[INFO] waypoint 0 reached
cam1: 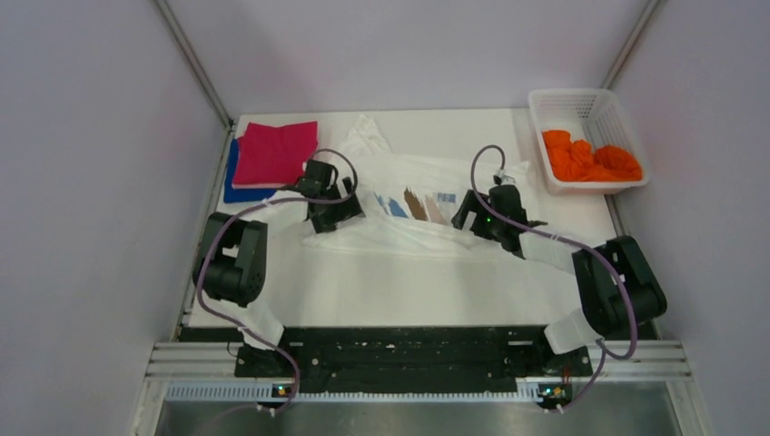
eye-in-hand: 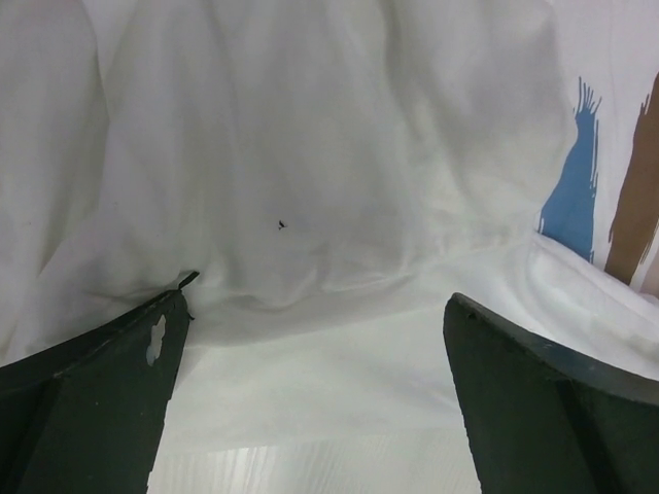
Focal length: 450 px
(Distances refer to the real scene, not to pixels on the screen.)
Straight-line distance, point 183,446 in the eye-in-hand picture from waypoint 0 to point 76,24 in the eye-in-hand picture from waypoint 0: 6 in.
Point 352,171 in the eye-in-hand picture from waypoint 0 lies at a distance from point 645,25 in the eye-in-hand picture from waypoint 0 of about 5 in.
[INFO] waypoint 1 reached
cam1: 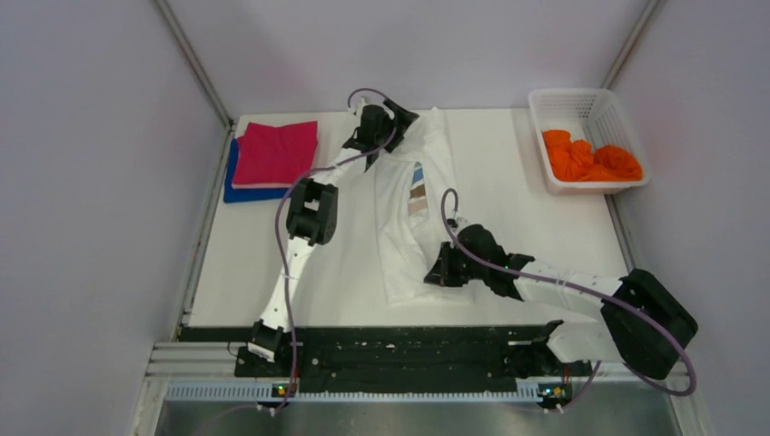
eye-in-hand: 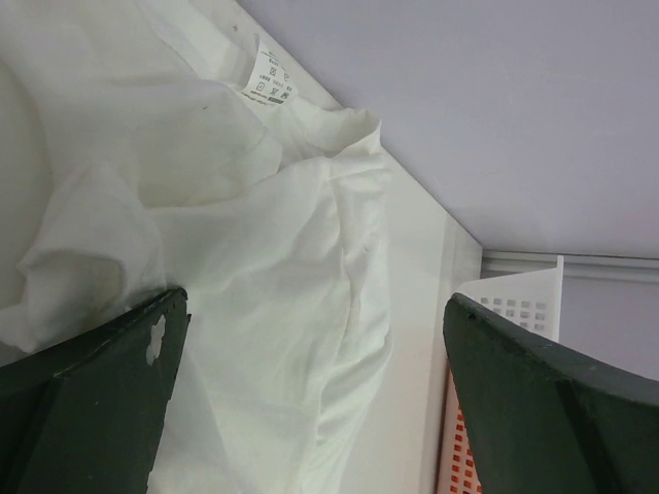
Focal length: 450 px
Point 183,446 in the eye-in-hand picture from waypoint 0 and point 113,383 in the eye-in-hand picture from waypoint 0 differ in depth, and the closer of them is point 113,383 in the eye-in-hand picture from waypoint 0.
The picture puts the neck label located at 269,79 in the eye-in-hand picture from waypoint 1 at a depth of 7 in.
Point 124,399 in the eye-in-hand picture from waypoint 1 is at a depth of 4 in.
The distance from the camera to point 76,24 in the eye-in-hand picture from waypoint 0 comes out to 4 in.
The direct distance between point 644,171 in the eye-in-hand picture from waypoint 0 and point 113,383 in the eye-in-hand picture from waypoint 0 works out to 10 in.
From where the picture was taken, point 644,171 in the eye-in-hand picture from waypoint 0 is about 9 in away.
